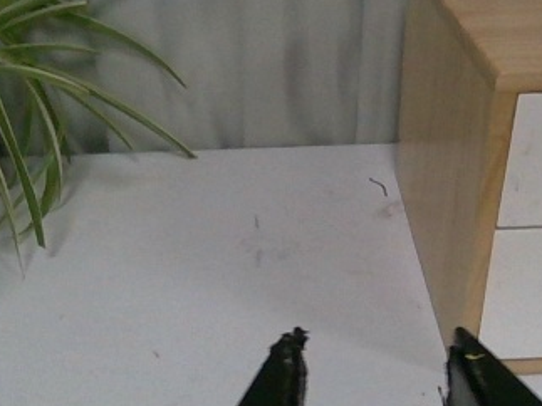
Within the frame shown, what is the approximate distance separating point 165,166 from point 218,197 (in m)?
0.081

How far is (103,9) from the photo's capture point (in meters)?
0.605

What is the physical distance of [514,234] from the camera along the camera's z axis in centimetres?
36.1

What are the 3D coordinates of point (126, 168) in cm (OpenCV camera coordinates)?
(-14.3, -3.4, 67.1)

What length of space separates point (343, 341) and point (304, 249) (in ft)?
0.363

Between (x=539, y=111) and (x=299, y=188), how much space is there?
330 millimetres

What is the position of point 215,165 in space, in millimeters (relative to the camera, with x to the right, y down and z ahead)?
(-55, -38, 674)

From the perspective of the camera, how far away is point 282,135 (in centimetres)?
69.6

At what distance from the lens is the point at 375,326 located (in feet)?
1.555

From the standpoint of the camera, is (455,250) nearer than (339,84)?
Yes

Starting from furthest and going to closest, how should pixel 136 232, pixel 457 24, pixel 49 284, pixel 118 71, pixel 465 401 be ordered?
1. pixel 118 71
2. pixel 136 232
3. pixel 49 284
4. pixel 457 24
5. pixel 465 401

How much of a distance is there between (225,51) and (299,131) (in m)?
0.115

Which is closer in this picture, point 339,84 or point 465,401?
point 465,401

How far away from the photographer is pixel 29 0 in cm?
57.2

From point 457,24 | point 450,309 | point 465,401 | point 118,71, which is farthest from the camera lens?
point 118,71

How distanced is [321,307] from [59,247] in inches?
8.93

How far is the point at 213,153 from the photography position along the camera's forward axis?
695 millimetres

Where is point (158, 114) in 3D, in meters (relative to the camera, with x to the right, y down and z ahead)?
(-0.112, -0.088, 0.673)

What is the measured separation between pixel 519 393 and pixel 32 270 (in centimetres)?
50.7

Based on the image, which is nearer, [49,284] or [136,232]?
[49,284]

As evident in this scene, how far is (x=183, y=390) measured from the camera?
0.432 meters

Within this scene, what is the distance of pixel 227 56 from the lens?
0.645m

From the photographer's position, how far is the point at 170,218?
59.4cm
